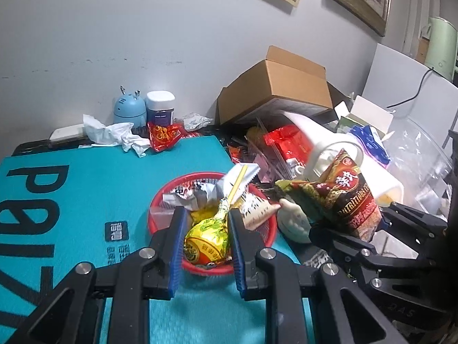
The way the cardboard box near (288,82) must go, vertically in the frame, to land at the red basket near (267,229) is down.
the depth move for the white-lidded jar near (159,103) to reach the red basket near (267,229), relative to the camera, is closer
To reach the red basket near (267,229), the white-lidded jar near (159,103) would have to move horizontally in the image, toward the right.
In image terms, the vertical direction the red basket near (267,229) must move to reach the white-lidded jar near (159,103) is up.
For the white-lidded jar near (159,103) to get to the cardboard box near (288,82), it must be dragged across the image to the right.
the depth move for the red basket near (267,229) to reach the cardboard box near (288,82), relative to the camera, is farther
